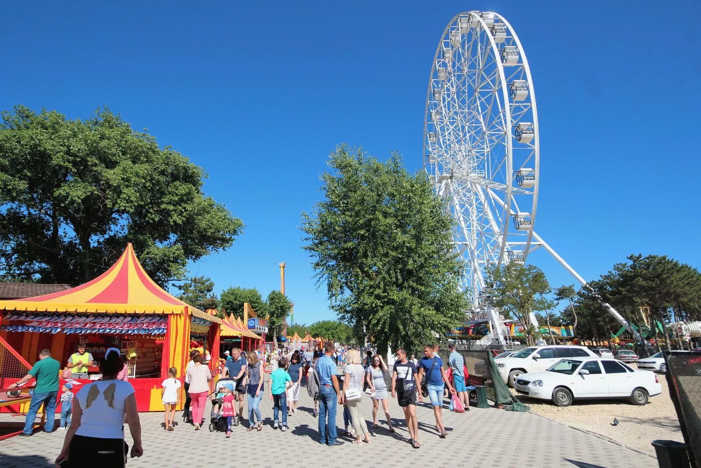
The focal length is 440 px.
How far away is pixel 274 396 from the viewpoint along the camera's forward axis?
906 cm

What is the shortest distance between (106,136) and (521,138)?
22428 millimetres

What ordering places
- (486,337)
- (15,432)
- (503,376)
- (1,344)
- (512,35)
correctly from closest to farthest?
1. (15,432)
2. (1,344)
3. (503,376)
4. (512,35)
5. (486,337)

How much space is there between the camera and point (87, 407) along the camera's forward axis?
3.63 metres

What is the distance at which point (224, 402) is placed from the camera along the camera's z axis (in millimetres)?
8438

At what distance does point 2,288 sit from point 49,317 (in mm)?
7918

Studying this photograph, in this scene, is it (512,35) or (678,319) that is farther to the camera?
(678,319)

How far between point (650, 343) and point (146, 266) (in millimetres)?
53839

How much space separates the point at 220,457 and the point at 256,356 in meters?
3.16

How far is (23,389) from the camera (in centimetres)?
808

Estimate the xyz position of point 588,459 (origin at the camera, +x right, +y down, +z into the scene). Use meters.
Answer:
(3.52, 3.32, 6.53)

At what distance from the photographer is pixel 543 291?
3531cm

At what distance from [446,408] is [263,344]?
32881 mm

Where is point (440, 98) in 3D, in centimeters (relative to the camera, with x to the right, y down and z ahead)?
(658, -982, 3216)

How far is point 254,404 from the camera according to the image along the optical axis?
9.12 m

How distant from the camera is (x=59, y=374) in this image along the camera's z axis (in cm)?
909

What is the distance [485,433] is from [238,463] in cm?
473

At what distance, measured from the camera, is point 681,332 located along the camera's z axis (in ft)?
151

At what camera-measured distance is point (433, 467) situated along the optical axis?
19.9ft

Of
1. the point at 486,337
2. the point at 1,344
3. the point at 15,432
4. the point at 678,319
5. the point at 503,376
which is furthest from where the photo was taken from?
the point at 678,319

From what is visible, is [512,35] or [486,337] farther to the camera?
[486,337]

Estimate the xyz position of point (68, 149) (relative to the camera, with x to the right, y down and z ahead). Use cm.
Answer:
(-1363, -408, 2133)

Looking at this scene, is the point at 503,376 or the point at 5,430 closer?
the point at 5,430
